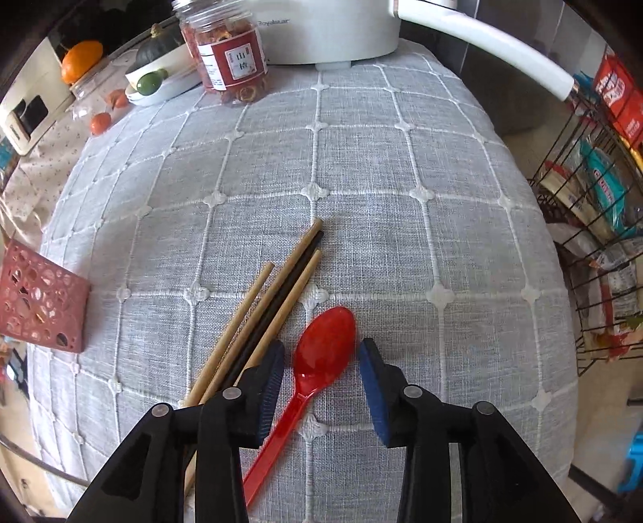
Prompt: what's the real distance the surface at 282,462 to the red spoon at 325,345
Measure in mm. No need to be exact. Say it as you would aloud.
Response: Seventy-one millimetres

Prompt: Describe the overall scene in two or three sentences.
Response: A table covered with a grey cloth with a white grid pattern holds a red spoon and several chopstick-like sticks, with black gripper fingers reaching in from the bottom. At the far end are a white pan-like item with a long handle, a labelled jar and a white dish with a green fruit in it. A pink perforated container sits at the left, and a black wire rack filled with packages stands at the right.

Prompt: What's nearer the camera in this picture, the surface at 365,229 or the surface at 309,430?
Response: The surface at 309,430

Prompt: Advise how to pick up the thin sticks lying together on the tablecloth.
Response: Grip them together across the middle.

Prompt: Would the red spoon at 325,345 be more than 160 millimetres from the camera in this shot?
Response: No

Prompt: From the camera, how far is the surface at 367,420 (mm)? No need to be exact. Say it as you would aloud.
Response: One hundred eleven millimetres

